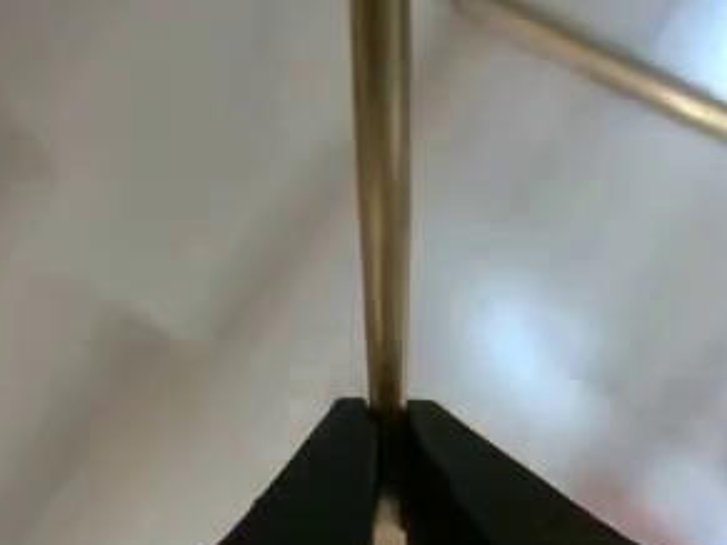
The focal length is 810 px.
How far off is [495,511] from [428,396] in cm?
13.5

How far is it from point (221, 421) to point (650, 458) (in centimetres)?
16.4

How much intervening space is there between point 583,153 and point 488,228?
0.03 meters

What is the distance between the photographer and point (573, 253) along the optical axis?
0.21m

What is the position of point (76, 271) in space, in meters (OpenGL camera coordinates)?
(-0.053, 0.000, -0.147)

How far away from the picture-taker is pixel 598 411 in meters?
0.25

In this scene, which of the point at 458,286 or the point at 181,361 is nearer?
the point at 181,361

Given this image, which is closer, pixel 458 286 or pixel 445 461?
pixel 445 461

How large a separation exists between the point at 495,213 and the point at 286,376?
0.203 ft

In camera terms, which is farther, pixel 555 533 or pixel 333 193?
pixel 333 193

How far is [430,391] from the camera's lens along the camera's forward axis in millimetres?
208

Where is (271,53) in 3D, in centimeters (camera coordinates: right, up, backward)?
(-1.7, 4.0, -14.9)

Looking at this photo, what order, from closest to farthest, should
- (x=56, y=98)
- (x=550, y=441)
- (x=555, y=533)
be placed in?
(x=555, y=533), (x=56, y=98), (x=550, y=441)

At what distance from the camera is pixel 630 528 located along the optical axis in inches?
11.40

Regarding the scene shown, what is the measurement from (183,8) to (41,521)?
0.11 m

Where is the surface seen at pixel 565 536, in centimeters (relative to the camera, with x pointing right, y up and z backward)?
(1.7, -2.3, -7.0)

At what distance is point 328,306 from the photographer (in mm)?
180

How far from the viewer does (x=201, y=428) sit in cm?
17.6

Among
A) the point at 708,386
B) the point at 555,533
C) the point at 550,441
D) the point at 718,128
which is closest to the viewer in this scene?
the point at 555,533

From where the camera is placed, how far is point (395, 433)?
100 mm

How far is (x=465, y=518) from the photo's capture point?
7.4 centimetres

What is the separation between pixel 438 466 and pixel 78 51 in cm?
9.2

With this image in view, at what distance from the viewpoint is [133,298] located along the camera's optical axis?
0.16 meters
